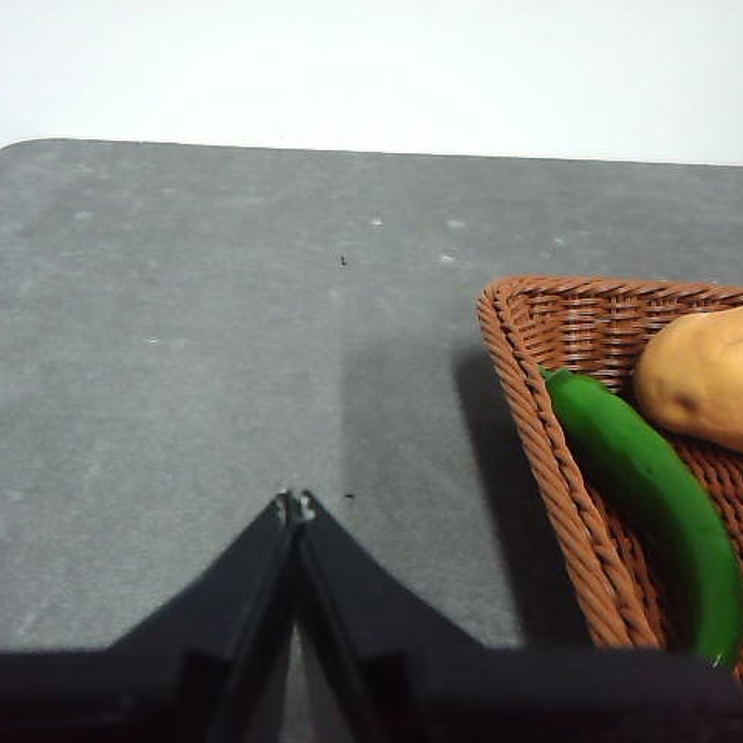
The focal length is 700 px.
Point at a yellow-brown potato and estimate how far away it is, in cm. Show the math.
Location: (708, 367)
Edges: (705, 313), (705, 438)
Apparent size = 438 - 313 = 125 px
Physical size ≈ 5.5 cm
Distance from the camera = focal length * physical size / apparent size = 700 * 5.5 / 125 = 30.8 cm
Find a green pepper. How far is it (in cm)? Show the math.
Location: (635, 468)
Edges: (629, 522), (697, 482)
Apparent size = sqrt((697 - 629)^2 + (522 - 482)^2) = 79 px
Physical size ≈ 2.9 cm
Distance from the camera = focal length * physical size / apparent size = 700 * 2.9 / 79 = 25.7 cm
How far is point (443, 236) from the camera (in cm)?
55.9
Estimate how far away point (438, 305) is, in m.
0.462
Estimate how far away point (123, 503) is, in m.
0.300
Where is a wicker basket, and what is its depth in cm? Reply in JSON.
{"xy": [584, 324], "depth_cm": 35.4}
